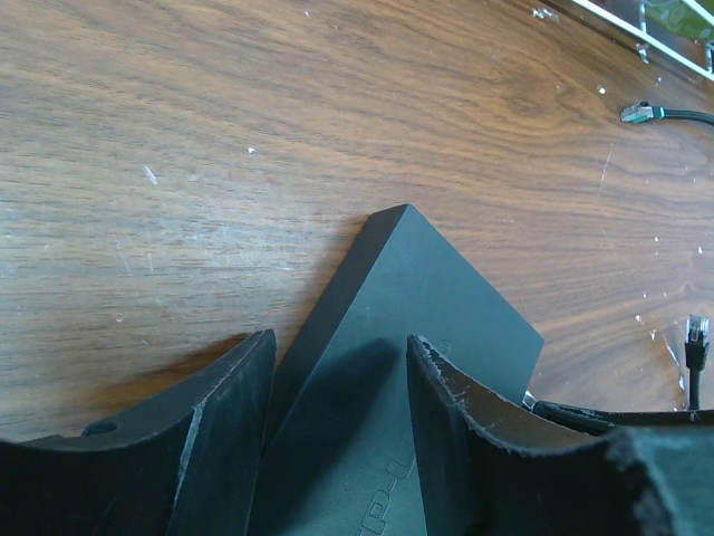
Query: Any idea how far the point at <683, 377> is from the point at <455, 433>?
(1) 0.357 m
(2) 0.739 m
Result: 1
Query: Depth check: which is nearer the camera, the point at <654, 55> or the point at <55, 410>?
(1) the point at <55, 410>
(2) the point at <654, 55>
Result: 1
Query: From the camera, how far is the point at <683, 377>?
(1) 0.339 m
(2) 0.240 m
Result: 1
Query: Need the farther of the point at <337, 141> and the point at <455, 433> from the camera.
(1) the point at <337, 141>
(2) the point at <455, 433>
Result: 1
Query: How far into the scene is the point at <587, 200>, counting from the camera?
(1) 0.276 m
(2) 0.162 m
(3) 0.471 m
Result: 1
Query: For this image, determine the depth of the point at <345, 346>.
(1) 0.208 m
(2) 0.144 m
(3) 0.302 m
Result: 2
